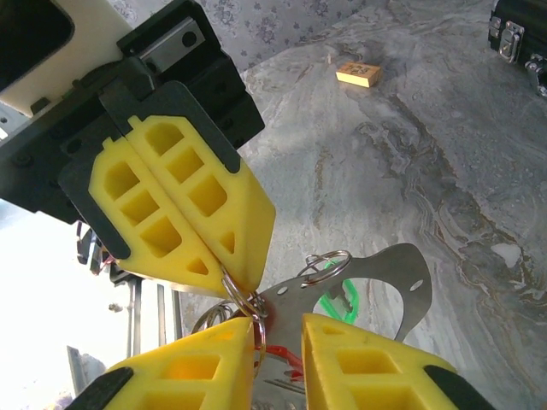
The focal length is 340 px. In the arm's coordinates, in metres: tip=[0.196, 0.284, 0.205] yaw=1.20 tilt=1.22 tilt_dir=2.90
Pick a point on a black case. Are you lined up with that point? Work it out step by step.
Black case: at (517, 30)
Going straight down, the gripper lands at: (293, 349)
Gap right in the image: about 0.230 m
Gap up in the image: about 0.329 m
Image right, in the arm's axes = (cos(yaw), sin(yaw)) = (cos(1.20), sin(1.20)) = (0.362, 0.932)
Image up, in the arm's axes = (-sin(yaw), cos(yaw)) = (-0.932, 0.362)
Move = gap right * image right + gap up * image up = 0.230 * (0.362, 0.932) + 0.329 * (-0.932, 0.362) = (-0.223, 0.333) m
Target = tip + move = (0.196, 0.284) + (-0.223, 0.333) = (-0.027, 0.617) m
Distance to move = sqrt((-0.223)^2 + 0.333^2) = 0.401 m
Lined up (within 0.02 m)? 0.401 >= 0.02, so no
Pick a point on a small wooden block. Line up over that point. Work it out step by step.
Small wooden block: at (361, 74)
Going straight down, the gripper lands at: (293, 349)
Gap right in the image: about 0.077 m
Gap up in the image: about 0.411 m
Image right, in the arm's axes = (cos(yaw), sin(yaw)) = (cos(1.20), sin(1.20)) = (0.362, 0.932)
Image up, in the arm's axes = (-sin(yaw), cos(yaw)) = (-0.932, 0.362)
Move = gap right * image right + gap up * image up = 0.077 * (0.362, 0.932) + 0.411 * (-0.932, 0.362) = (-0.355, 0.221) m
Target = tip + move = (0.196, 0.284) + (-0.355, 0.221) = (-0.159, 0.505) m
Distance to move = sqrt((-0.355)^2 + 0.221^2) = 0.418 m
Lined up already (within 0.02 m)? 0.418 >= 0.02, so no
